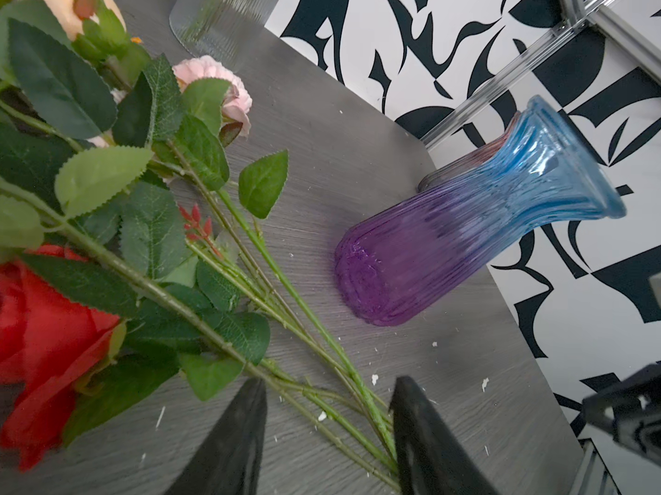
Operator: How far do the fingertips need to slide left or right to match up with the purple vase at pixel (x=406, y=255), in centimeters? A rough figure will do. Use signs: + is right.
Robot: 7
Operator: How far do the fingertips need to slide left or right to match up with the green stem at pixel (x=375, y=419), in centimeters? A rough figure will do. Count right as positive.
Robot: 4
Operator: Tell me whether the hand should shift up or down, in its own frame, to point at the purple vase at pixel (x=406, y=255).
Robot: down
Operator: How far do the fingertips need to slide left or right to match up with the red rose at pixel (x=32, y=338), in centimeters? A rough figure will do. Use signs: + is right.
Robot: -10
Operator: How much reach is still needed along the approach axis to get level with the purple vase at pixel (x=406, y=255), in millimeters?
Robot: 172
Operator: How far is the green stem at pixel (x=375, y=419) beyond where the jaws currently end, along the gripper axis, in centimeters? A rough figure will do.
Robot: 8
